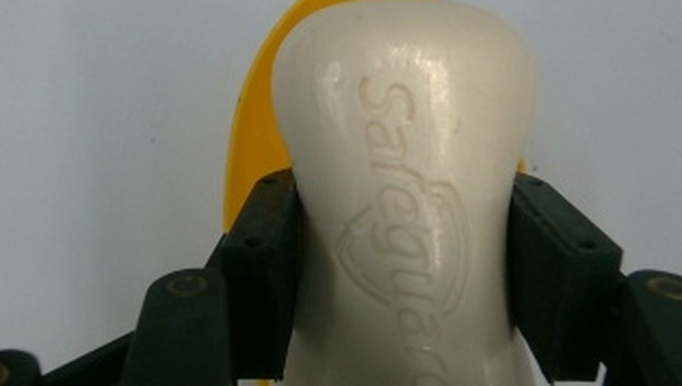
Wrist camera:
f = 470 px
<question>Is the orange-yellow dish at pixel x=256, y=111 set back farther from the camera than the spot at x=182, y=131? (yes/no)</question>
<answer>no</answer>
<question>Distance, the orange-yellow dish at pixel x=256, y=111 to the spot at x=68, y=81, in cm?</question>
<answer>10.1 centimeters</answer>
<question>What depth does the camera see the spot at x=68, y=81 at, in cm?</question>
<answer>16.6 centimeters</answer>
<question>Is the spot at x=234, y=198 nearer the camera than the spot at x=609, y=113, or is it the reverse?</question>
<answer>the spot at x=234, y=198</answer>
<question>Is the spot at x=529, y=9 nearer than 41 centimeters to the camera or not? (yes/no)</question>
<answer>yes</answer>
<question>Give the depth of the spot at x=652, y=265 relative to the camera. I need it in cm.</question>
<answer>17.3 centimeters</answer>
